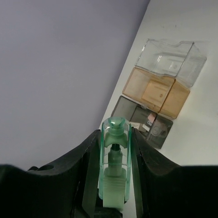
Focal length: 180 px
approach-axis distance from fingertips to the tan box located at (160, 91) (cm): 26.2
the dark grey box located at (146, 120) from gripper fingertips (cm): 34.1
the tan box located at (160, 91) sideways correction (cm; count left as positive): -10.7
